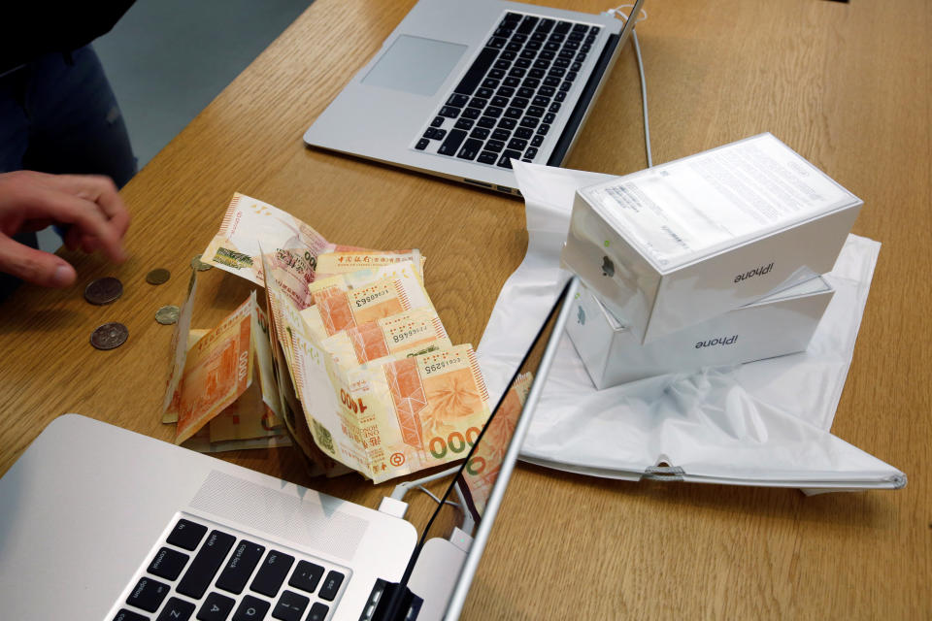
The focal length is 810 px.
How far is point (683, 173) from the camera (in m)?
0.488
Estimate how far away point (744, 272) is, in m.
0.457
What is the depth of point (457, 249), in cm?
59.4
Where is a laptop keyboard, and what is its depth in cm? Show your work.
Position in the image: (511, 92)
Edge pixels: (449, 156), (577, 22)
Size in pixels = √((577 − 449)² + (156 − 22)²) = 185 px
Actual size ≈ 15.4 cm
Distance = focal length × actual size ÷ size in pixels = 810 × 15.4 ÷ 185 = 67.4 cm
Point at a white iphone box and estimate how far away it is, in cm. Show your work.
Position in the image: (707, 233)
Edge pixels: (564, 265), (855, 198)
Size in pixels = √((855 − 564)² + (265 − 198)²) = 299 px
Actual size ≈ 17.0 cm
Distance = focal length × actual size ÷ size in pixels = 810 × 17.0 ÷ 299 = 46.1 cm
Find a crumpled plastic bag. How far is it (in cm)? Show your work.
Position in the image: (692, 404)
Edge pixels: (491, 316), (905, 476)
Size in pixels = √((905 − 491)² + (476 − 316)²) = 444 px
Actual size ≈ 27.2 cm
Distance = focal length × actual size ÷ size in pixels = 810 × 27.2 ÷ 444 = 49.6 cm
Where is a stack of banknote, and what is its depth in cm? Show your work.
Position in the image: (328, 351)
Edge pixels: (194, 284), (506, 444)
Size in pixels = √((506 − 194)² + (444 − 284)²) = 351 px
Actual size ≈ 21.5 cm
Distance = focal length × actual size ÷ size in pixels = 810 × 21.5 ÷ 351 = 49.6 cm
